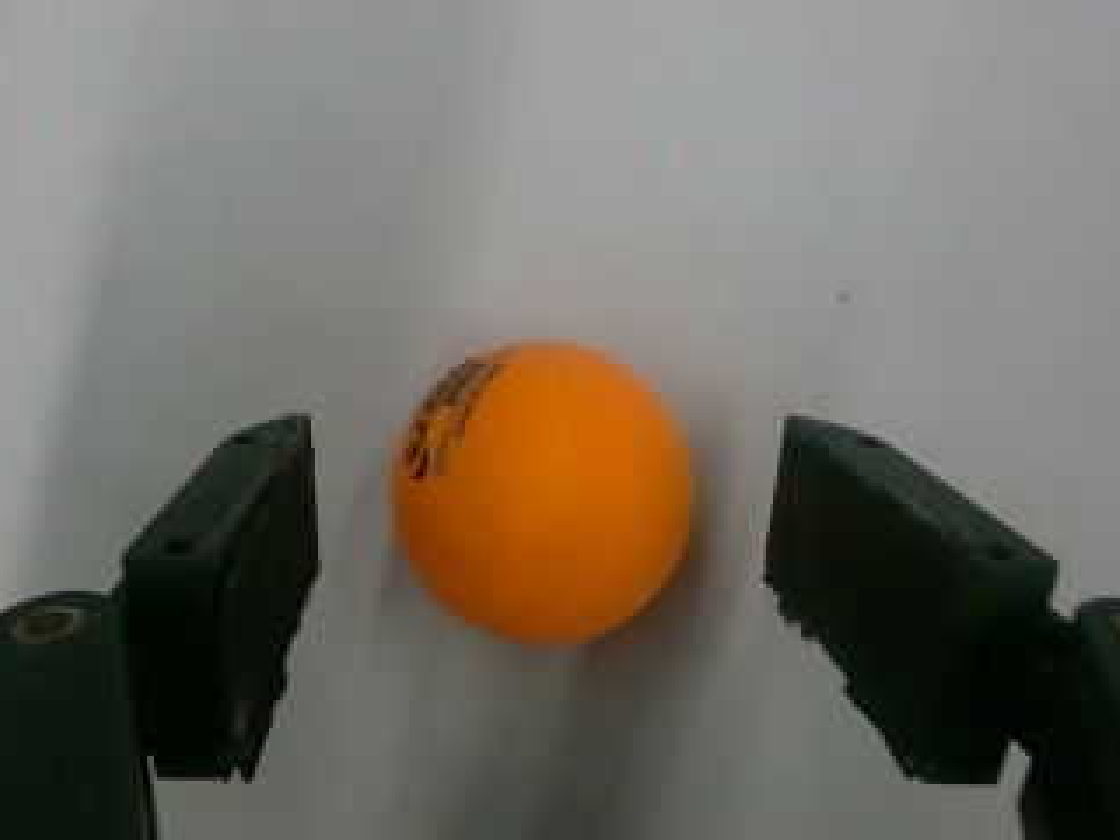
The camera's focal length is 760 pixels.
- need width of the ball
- 0.038m.
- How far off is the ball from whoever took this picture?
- 0.089m.
